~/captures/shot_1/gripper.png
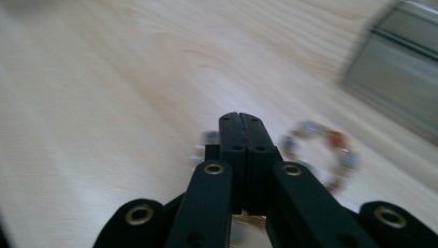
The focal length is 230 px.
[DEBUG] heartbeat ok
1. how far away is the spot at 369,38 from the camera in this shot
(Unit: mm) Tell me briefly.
It's about 171 mm away.
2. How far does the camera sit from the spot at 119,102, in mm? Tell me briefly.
It's about 148 mm away.
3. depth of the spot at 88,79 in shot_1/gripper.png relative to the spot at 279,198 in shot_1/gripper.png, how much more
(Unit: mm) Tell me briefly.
The spot at 88,79 in shot_1/gripper.png is 94 mm farther back.
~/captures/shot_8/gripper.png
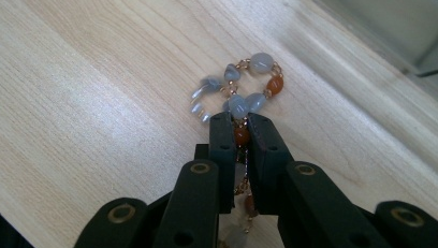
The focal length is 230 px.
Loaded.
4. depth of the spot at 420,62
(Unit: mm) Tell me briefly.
It's about 108 mm away.
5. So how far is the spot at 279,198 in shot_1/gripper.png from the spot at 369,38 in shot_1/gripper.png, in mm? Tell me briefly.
Best guess: 164 mm.
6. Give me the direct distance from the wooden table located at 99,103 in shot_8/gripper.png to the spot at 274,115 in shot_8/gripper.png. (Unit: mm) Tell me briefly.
88 mm
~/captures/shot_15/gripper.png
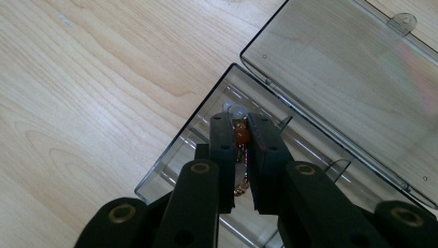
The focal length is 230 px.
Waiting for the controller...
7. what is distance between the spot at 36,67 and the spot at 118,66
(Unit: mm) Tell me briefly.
approx 83 mm
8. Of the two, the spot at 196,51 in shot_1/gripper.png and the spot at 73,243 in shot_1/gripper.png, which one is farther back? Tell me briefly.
It's the spot at 196,51 in shot_1/gripper.png.
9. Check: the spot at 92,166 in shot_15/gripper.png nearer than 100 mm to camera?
No.
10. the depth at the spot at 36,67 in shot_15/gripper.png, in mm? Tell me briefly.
The depth is 225 mm.
